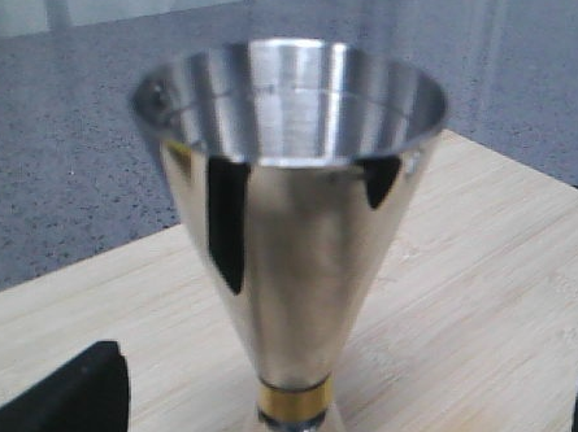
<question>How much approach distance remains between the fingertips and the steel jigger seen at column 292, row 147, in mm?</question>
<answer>11</answer>
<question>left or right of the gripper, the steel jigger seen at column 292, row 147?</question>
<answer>left</answer>
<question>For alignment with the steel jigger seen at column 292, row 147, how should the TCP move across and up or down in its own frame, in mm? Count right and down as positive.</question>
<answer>-11, -43</answer>
